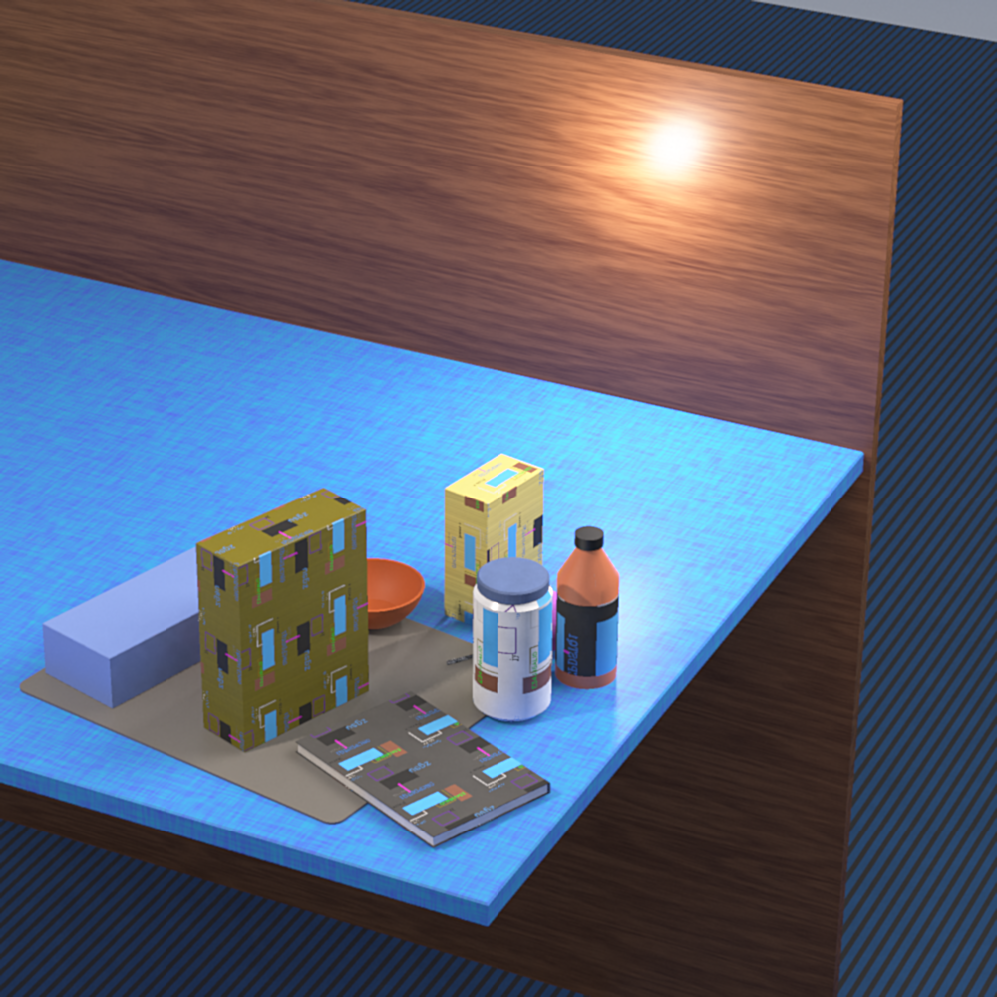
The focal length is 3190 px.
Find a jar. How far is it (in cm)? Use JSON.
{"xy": [511, 639], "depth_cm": 316.2}
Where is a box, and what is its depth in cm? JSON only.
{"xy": [129, 634], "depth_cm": 324.2}
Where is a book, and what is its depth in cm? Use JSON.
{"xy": [423, 769], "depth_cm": 311.4}
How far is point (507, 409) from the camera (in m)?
3.829
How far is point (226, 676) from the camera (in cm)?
313.8
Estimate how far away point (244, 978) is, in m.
4.331
